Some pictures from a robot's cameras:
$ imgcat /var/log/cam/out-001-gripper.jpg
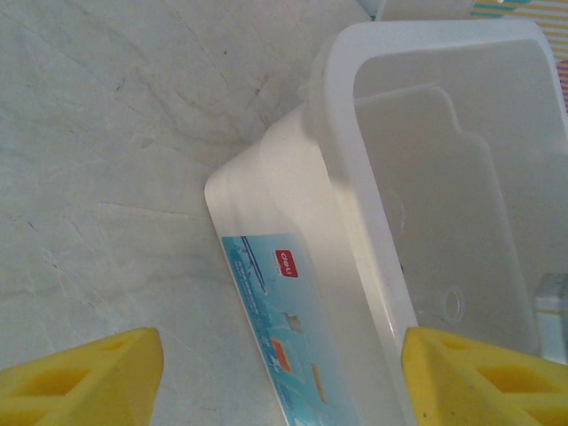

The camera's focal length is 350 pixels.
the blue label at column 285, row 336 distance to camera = 22.1 cm
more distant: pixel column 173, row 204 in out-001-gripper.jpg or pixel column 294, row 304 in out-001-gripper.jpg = pixel column 173, row 204 in out-001-gripper.jpg
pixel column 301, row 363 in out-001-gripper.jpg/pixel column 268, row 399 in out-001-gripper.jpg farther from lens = pixel column 268, row 399 in out-001-gripper.jpg
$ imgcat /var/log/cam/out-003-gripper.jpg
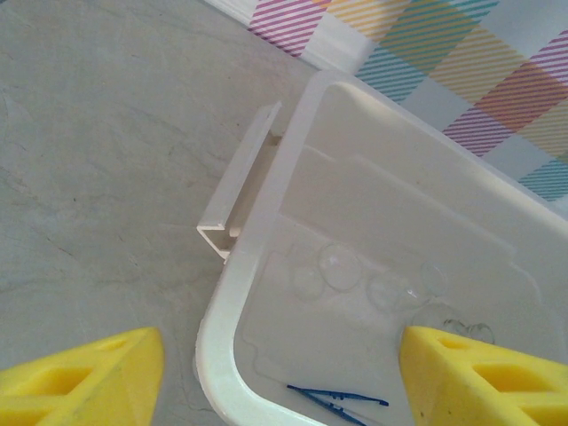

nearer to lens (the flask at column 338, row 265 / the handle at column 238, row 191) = the handle
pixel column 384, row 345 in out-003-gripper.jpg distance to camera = 36.6 cm
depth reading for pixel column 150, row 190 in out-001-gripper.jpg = 24.5 cm
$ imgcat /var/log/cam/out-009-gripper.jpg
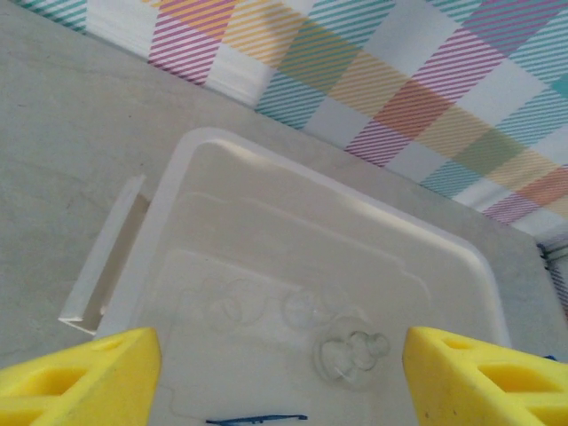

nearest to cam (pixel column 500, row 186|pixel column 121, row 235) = pixel column 121, row 235
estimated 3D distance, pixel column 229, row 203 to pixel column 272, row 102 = 28.8 cm
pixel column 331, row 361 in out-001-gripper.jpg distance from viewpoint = 17.9 cm
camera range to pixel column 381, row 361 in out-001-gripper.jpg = 14.1 cm
